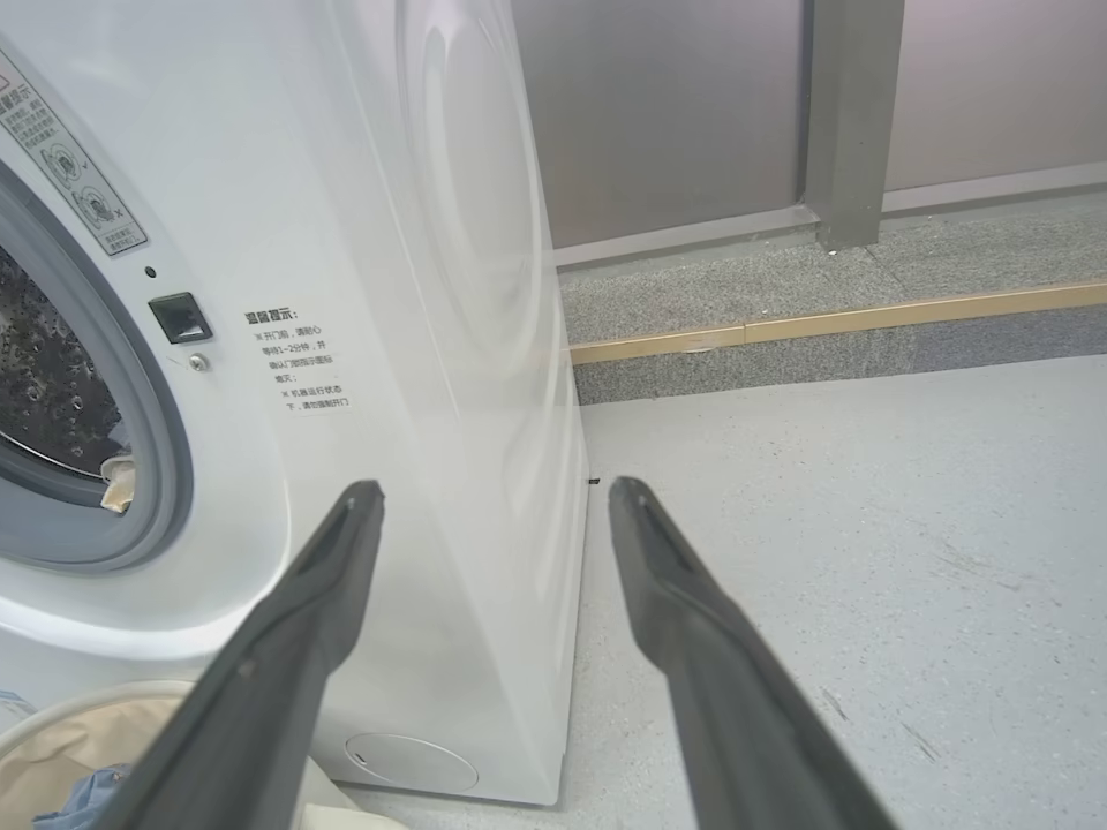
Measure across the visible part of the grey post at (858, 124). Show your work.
Physical size ~ 12.6 cm
Opposite edges: (808, 122), (891, 126)
Apparent size = sqrt((891 - 808)**2 + (126 - 122)**2) = 83 px
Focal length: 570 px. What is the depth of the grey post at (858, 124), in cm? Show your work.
Depth = focal length * physical size / apparent size = 570 * 12.6 / 83 = 86.5 cm
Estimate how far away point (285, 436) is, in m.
0.264
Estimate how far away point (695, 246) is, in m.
1.074
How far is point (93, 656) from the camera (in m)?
0.441
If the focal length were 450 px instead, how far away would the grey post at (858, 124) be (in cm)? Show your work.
Depth = focal length * physical size / apparent size = 450 * 12.6 / 83 = 68.3 cm
